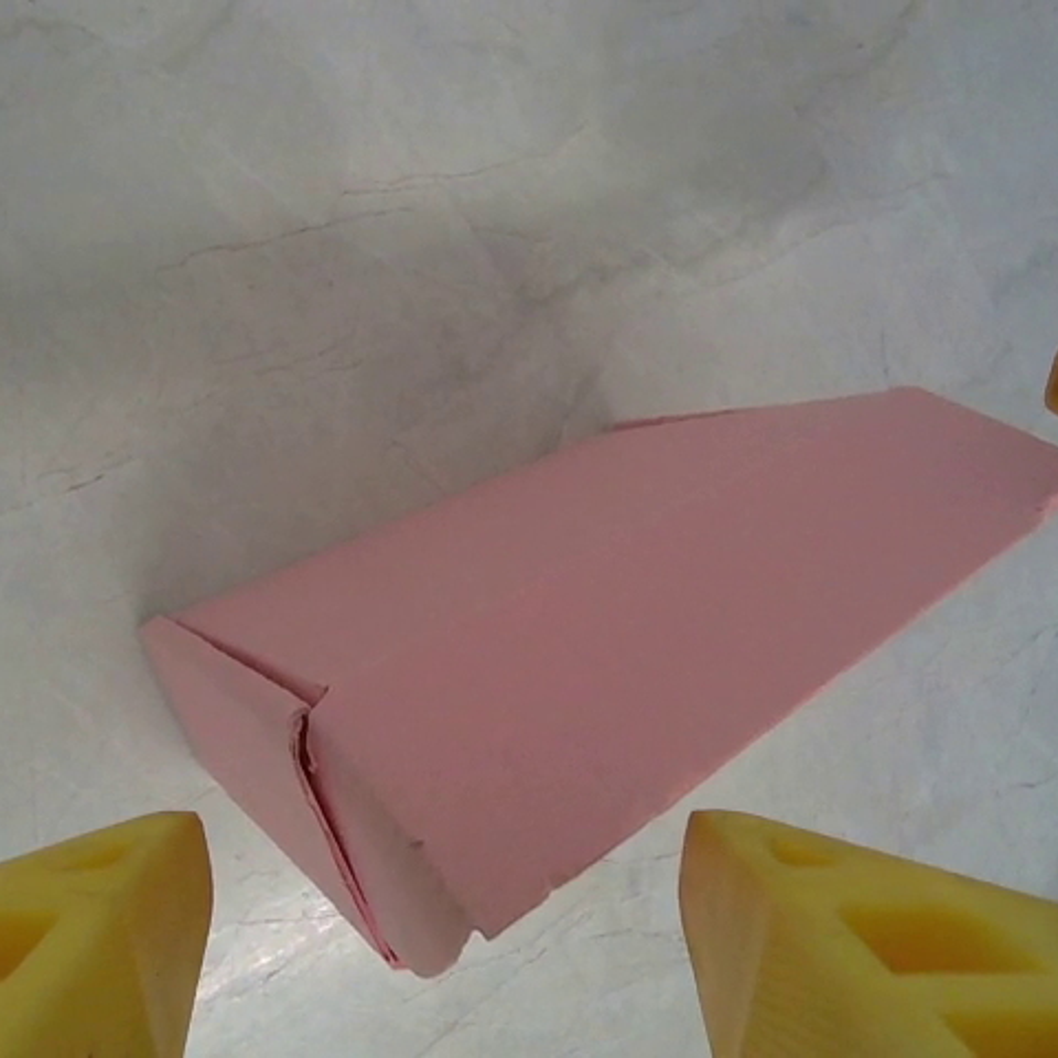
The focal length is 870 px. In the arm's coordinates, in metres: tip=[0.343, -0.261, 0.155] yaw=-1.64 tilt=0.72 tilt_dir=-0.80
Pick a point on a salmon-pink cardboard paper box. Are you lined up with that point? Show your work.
Salmon-pink cardboard paper box: at (457, 704)
Going straight down, the gripper lands at: (381, 825)
Error right in the picture ≈ 0.015 m
Error up in the picture ≈ 0.013 m
Picture right, in the arm's axes = (cos(yaw), sin(yaw)) = (cos(-1.64), sin(-1.64)) = (-0.069, -0.998)
Picture up, in the arm's axes = (-sin(yaw), cos(yaw)) = (0.998, -0.069)
Move = error right · picture right + error up · picture up = 0.015 · (-0.069, -0.998) + 0.013 · (0.998, -0.069) = (0.012, -0.016) m
Goal = tip + move = (0.343, -0.261) + (0.012, -0.016) = (0.355, -0.277) m
Length of the move = √(0.012² + (-0.016)²) = 0.02000 m
Lined up (within 0.02 m)? 0.02000 ≥ 0.02, so no
